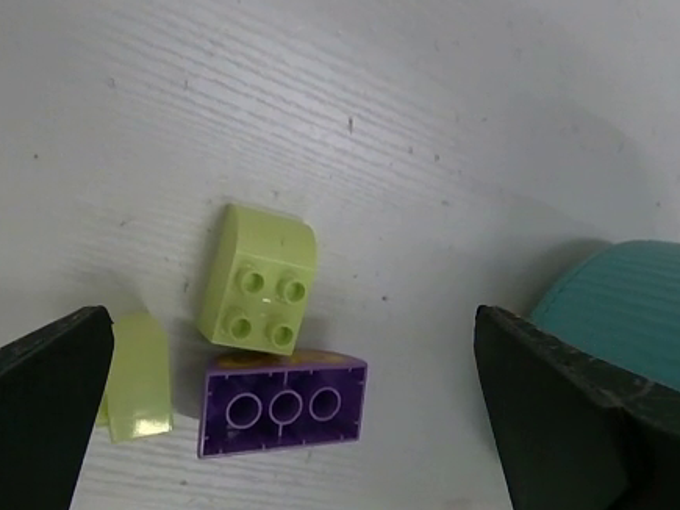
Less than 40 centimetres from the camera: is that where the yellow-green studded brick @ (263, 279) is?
Yes
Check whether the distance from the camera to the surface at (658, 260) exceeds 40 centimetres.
No
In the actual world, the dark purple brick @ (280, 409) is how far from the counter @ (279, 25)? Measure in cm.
13.9 centimetres
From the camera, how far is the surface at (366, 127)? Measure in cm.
24.1 centimetres
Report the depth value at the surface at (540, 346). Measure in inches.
4.5 inches
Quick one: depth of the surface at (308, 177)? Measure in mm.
232 millimetres
